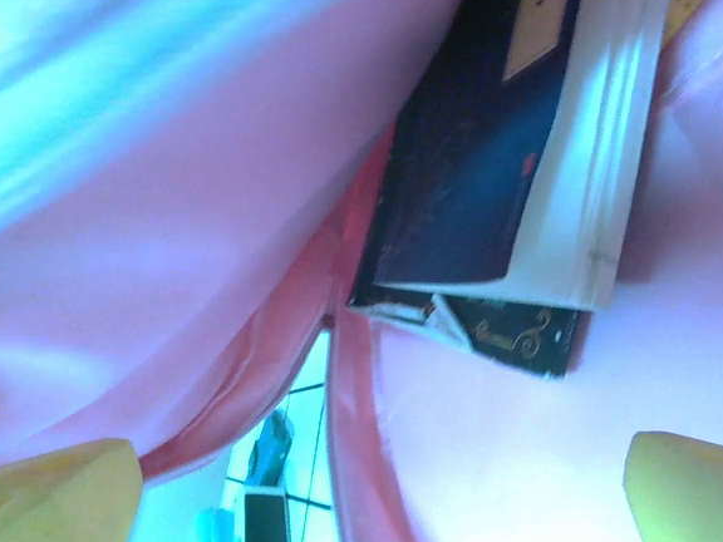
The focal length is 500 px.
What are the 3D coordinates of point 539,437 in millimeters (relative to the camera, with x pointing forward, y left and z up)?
(174, -64, -59)

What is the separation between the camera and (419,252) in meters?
0.210

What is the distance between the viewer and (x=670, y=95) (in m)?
0.167

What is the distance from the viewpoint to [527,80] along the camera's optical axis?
166mm

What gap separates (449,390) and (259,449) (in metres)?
0.362

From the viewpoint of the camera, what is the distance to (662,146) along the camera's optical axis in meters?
0.164

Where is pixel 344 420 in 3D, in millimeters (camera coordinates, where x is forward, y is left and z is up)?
(277, 9, -84)

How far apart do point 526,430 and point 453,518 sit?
0.180 ft

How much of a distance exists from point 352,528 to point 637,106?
0.695 feet

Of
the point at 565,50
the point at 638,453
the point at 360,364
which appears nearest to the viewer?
the point at 638,453

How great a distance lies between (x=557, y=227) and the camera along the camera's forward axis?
141mm

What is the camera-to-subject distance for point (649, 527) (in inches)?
3.30

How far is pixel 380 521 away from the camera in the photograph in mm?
233

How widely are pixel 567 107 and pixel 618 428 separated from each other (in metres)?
0.099

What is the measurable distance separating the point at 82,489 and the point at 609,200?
0.434ft

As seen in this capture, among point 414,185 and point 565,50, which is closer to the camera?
point 565,50

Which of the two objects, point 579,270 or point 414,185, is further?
point 414,185

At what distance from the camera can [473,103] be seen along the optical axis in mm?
196

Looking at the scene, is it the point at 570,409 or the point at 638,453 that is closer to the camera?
the point at 638,453

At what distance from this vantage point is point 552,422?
171 mm

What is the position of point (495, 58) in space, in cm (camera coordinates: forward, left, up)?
(18.8, -5.1, 8.1)

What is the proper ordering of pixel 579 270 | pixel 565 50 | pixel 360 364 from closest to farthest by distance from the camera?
pixel 579 270
pixel 565 50
pixel 360 364

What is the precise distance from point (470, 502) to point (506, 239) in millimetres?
111
